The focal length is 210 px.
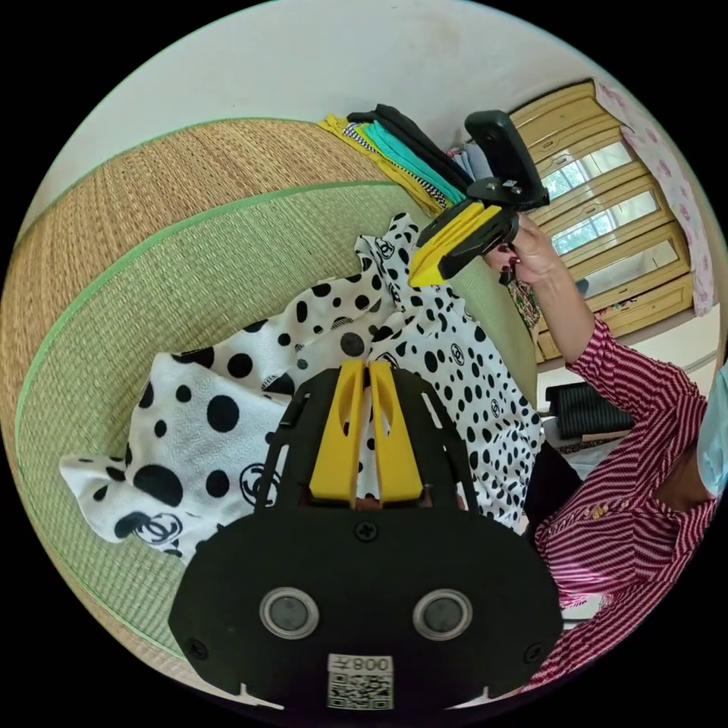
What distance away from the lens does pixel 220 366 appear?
135mm

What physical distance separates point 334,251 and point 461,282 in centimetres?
31.7

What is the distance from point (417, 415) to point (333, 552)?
0.199ft

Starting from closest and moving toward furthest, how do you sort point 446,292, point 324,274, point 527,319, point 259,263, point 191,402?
point 191,402
point 259,263
point 324,274
point 446,292
point 527,319

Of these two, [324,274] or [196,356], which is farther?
[324,274]

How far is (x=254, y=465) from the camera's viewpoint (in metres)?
0.135

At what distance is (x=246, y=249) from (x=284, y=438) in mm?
192

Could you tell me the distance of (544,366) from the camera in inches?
65.12

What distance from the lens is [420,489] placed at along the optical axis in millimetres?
62

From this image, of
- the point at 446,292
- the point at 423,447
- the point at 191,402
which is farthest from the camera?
the point at 446,292

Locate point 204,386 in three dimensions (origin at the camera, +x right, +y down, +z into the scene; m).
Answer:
(-0.111, 0.011, 0.119)

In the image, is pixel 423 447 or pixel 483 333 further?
pixel 483 333

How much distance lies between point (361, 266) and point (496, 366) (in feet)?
1.108

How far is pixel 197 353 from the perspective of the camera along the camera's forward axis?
0.124m

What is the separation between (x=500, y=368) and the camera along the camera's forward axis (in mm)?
402

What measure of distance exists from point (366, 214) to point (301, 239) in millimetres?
153

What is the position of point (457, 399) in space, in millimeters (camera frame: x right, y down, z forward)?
(138, 44, 306)

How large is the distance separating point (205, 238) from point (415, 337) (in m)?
0.265

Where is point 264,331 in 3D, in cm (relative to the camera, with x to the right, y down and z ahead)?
(-8.1, -3.1, 15.4)

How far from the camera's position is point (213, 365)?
0.132m

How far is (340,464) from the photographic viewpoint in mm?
70

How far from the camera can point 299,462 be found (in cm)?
6.9

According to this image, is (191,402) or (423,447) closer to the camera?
(423,447)
